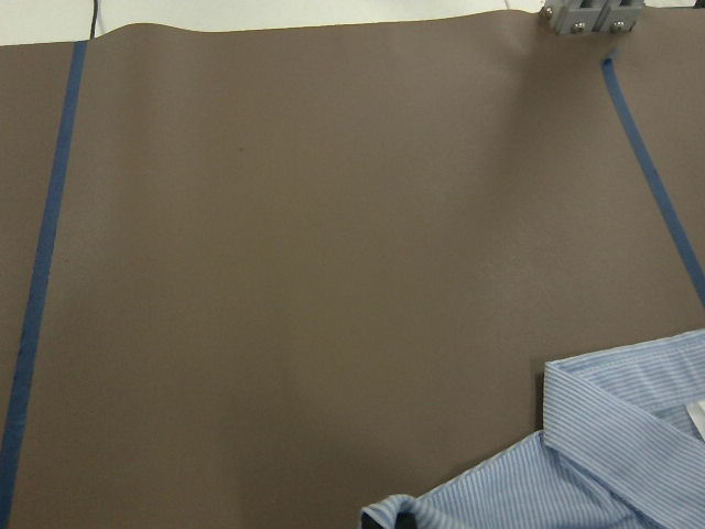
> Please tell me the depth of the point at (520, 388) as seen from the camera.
0.283 m
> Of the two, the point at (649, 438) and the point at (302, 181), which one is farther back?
the point at (302, 181)
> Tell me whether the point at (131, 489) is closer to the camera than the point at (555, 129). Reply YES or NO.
YES
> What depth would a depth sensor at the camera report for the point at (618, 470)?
0.250 m
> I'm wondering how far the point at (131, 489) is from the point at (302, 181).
0.203 m
